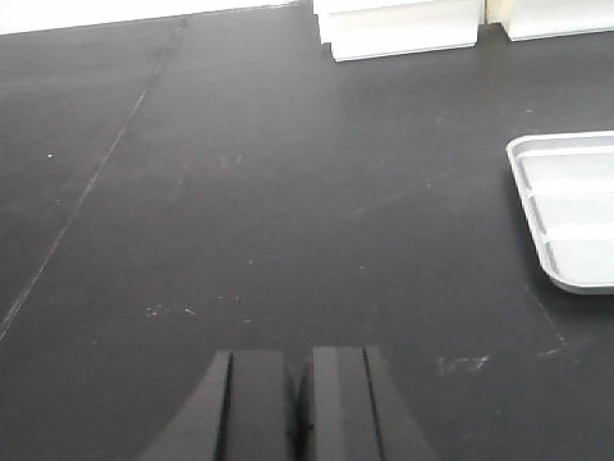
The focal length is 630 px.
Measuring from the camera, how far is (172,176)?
45.1 cm

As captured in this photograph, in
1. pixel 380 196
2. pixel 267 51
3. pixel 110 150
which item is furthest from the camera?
pixel 267 51

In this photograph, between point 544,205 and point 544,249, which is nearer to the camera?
point 544,249

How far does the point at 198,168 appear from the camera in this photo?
1.491 ft

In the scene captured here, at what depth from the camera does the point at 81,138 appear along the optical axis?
0.521 m

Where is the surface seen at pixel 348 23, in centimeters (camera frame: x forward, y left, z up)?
(55.6, -3.7, 18.1)

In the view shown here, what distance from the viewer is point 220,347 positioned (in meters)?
0.306

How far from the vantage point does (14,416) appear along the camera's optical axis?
0.942 feet

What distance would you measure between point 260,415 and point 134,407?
0.678 ft

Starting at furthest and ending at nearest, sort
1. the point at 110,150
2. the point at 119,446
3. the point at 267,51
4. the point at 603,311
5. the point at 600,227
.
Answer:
the point at 267,51 → the point at 110,150 → the point at 600,227 → the point at 603,311 → the point at 119,446

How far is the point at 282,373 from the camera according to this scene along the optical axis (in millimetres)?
107

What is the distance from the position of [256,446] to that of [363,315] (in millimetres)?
226

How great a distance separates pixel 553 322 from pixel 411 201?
4.72 inches

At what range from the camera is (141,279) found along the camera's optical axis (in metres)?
0.356

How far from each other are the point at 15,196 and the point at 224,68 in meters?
0.243

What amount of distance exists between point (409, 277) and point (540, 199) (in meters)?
0.097

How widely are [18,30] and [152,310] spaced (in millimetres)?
615

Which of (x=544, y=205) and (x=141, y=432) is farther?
(x=544, y=205)

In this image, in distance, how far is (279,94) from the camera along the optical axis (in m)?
0.543

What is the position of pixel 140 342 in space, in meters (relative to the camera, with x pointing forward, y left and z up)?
(0.316, 0.084, -0.056)

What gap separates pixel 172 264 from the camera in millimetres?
365

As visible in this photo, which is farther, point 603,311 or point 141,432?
point 603,311

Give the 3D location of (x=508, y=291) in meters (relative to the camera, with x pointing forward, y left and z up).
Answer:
(0.313, -0.099, -0.030)
